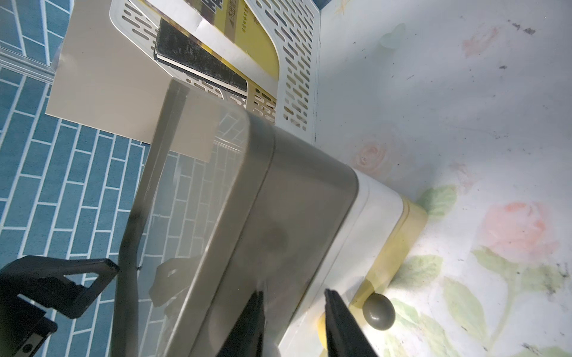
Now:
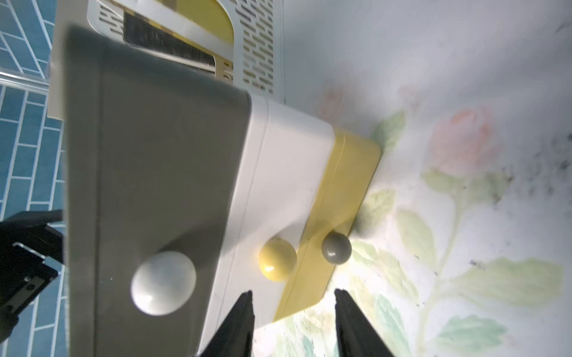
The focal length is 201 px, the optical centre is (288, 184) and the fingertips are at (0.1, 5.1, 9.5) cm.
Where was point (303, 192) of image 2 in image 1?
[366, 259]
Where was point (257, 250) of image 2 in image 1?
[316, 319]
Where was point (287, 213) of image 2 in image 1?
[348, 281]
